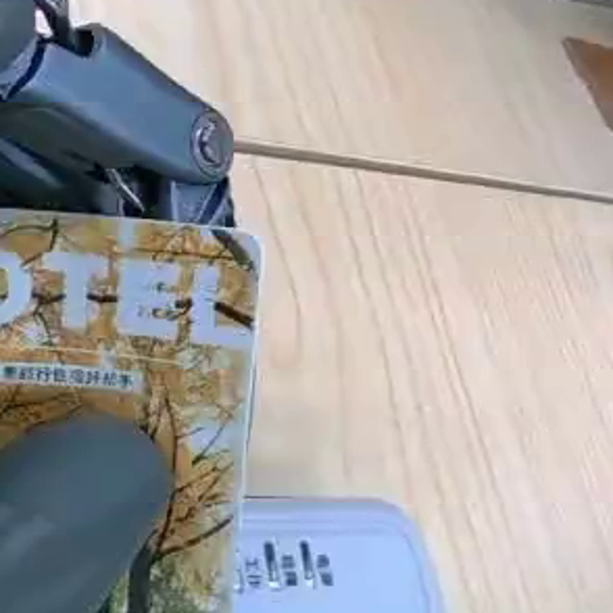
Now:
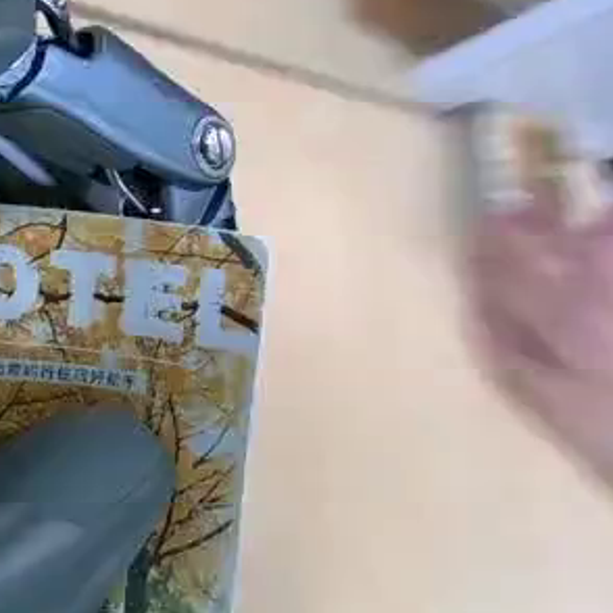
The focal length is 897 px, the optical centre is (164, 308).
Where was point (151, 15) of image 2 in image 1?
[372, 152]
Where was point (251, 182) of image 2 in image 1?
[528, 319]
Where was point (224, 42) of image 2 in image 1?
[461, 171]
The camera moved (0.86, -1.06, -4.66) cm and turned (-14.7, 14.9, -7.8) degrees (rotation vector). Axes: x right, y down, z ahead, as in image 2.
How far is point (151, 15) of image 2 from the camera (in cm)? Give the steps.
Match in image 1: (372, 152)
Lens distortion: small
Without the rotation = (372, 152) rotated by (14.7, -14.9, 7.8) degrees = (178, -78)
Disparity in y = -78 - 15 = -93 px
Pixels from centre = -78 - 308 = -386 px
Depth = (focal length · move down - pixels from centre · move ahead) / disparity = (897 · (-1.06) - (-386) · (-4.66)) / (-93) = (-950.82 - 1798.76) / (-93) = -2749.58 / (-93) = 29.6 cm
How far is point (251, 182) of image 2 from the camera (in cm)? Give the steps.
Match in image 1: (528, 319)
Lens distortion: small
Without the rotation = (528, 319) rotated by (14.7, -14.9, 7.8) degrees = (293, 123)
Disparity in y = 123 - 182 = -59 px
Pixels from centre = 123 - 308 = -185 px
Depth = (focal length · move down - pixels from centre · move ahead) / disparity = (897 · (-1.06) - (-185) · (-4.66)) / (-59) = (-950.82 - 862.1) / (-59) = -1812.92 / (-59) = 30.7 cm
